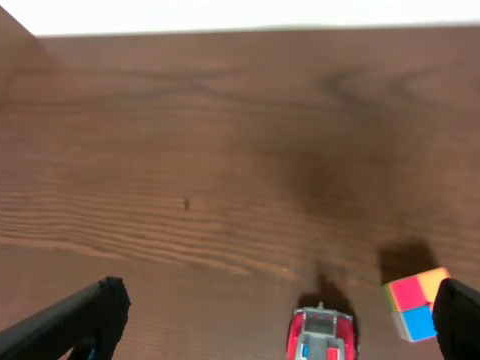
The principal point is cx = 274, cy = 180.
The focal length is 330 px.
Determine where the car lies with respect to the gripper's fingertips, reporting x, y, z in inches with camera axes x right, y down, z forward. 1.4, 3.5, 6.0
